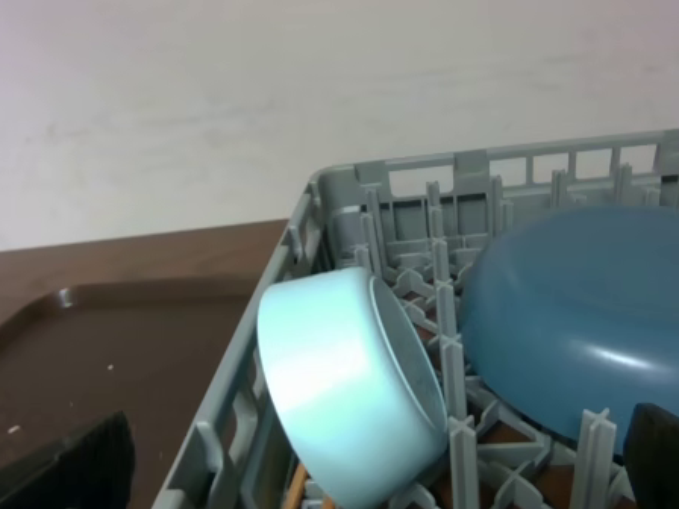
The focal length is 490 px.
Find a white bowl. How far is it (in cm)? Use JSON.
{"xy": [355, 391], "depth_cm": 19.0}
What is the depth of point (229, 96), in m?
0.564
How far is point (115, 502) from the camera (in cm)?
9.0
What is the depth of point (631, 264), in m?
0.264
